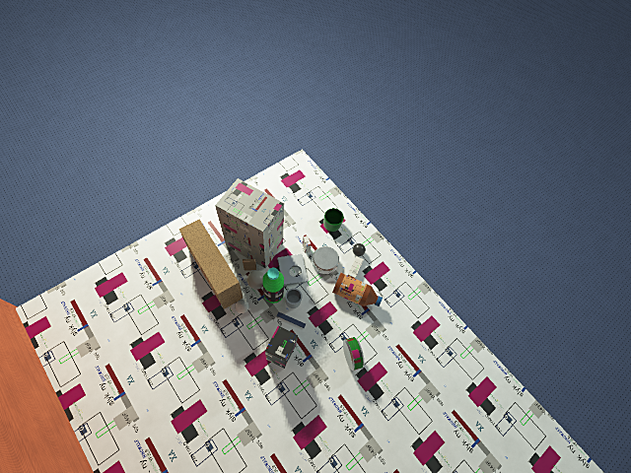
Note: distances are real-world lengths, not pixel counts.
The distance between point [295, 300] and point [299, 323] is 3 inches.
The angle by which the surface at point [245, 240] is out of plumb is 0°.
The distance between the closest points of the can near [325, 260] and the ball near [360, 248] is 2 inches.
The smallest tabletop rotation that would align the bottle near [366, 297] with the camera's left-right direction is 24°.
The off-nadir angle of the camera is 28°.
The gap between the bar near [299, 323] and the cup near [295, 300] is 1 inch.
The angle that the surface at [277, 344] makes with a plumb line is 90°.
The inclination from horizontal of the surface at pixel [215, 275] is 0°.
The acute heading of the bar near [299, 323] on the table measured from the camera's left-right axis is 23°.
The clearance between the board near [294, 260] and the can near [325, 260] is 1 inch.
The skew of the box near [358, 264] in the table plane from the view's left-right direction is 65°.
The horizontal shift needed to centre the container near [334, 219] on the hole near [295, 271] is 9 inches.
